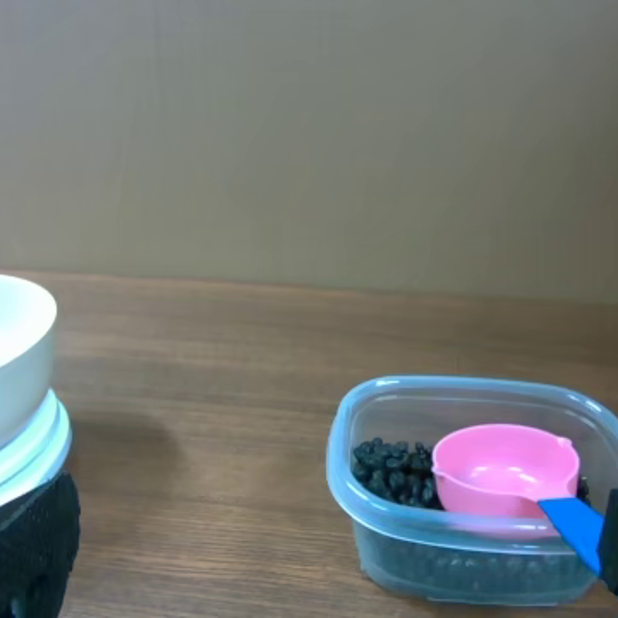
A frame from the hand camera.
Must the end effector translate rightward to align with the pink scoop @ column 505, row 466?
yes

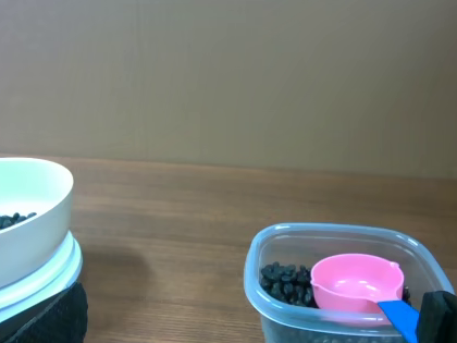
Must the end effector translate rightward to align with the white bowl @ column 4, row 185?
no

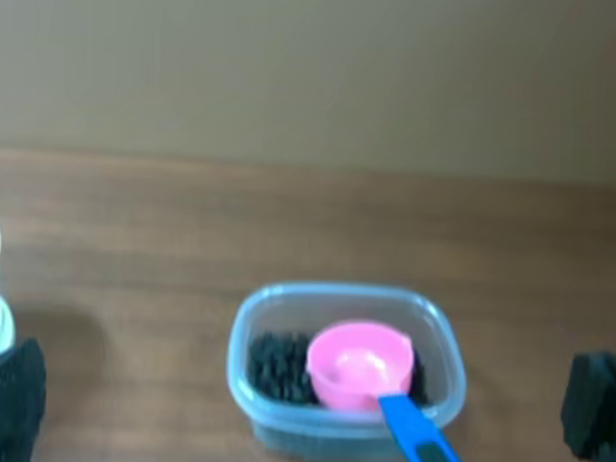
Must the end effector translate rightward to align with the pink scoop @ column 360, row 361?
yes

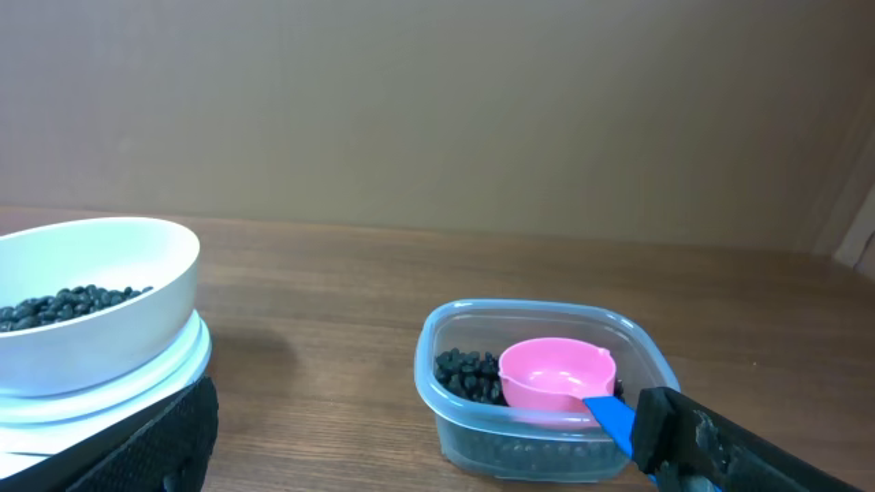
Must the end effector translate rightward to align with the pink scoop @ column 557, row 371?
yes

